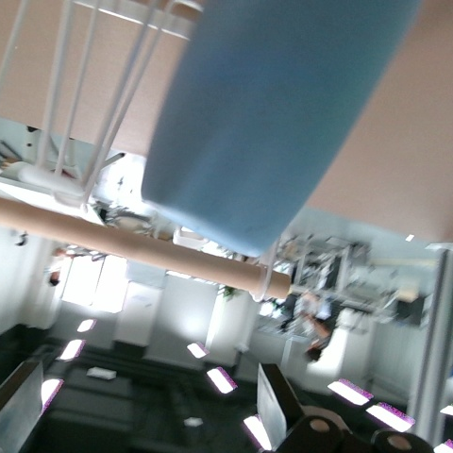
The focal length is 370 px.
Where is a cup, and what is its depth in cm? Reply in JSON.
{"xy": [276, 113], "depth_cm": 12.5}
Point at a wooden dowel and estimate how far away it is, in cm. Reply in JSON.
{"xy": [59, 223], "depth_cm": 17.3}
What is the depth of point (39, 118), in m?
0.544
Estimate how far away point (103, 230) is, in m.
0.176
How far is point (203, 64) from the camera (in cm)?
13.5
